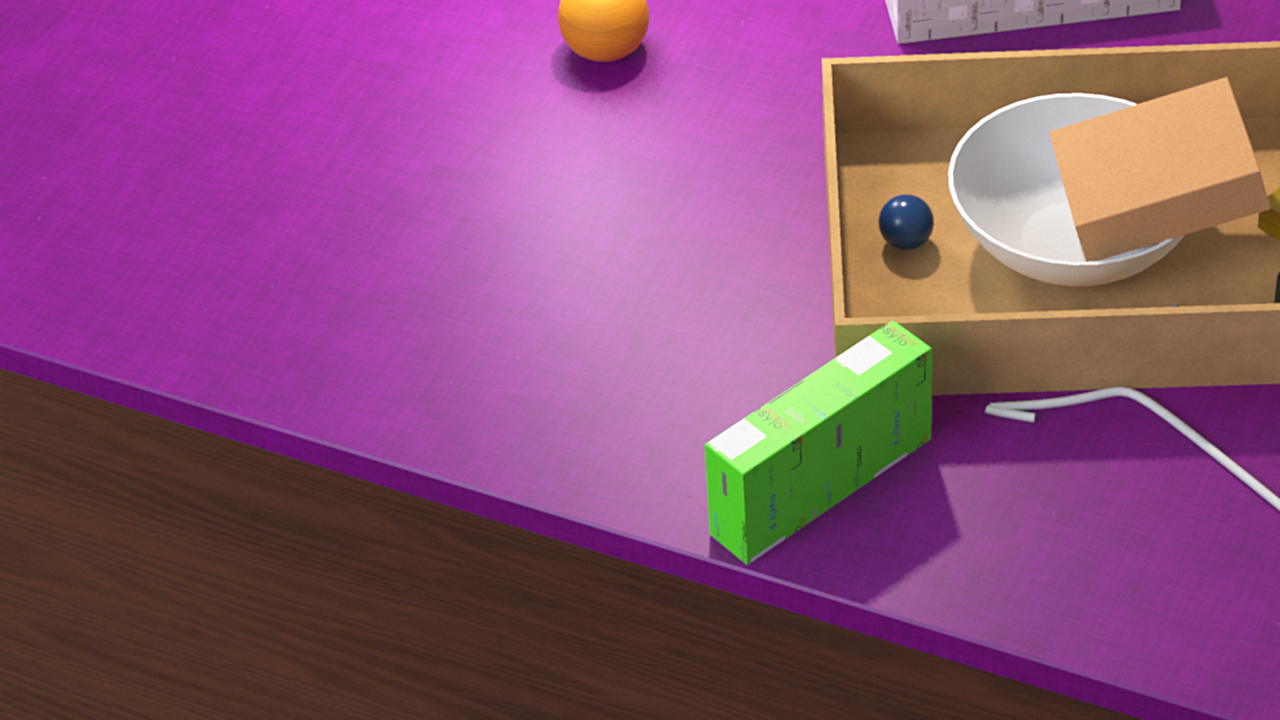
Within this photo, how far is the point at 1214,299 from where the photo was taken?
99.60 inches

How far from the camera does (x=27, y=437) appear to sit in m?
3.519

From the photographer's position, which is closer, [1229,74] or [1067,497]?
[1067,497]

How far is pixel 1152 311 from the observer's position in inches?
95.33

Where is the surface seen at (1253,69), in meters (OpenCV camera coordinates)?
(0.480, -0.227, 2.638)

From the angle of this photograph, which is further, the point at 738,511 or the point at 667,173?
the point at 667,173

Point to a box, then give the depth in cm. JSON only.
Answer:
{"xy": [1158, 170], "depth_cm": 248.4}

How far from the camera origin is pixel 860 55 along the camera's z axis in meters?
2.759

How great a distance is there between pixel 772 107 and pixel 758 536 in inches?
19.17

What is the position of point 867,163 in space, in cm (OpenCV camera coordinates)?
(18.0, -15.5, 266.0)

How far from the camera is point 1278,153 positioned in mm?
2642

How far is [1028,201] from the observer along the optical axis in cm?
260.8

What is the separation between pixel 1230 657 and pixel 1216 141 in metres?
0.415

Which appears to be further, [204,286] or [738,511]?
[204,286]

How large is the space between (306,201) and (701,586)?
80.8 centimetres

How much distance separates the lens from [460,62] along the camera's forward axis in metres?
2.781

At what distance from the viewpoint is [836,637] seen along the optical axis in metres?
3.265

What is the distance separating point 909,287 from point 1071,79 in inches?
9.10
